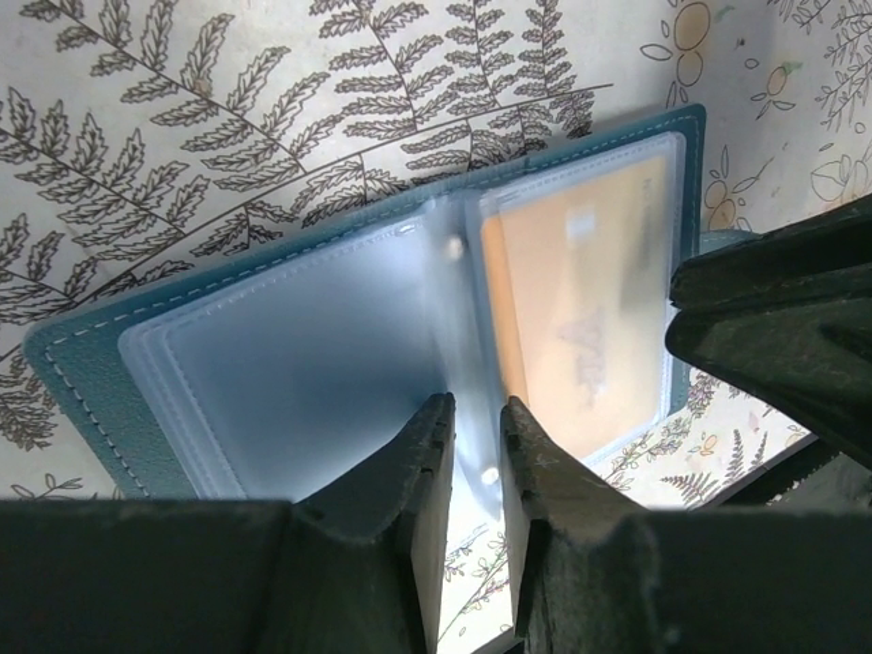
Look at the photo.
Operator: Do we move right or left to line up with the small blue card holder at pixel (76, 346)?
Robot: left
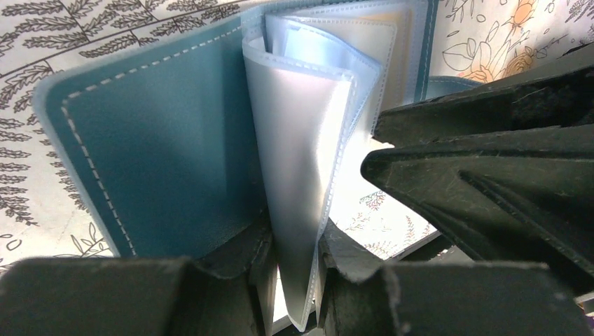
Operator: Do we move right or left to line up with the blue card holder at pixel (164, 119)?
Robot: left
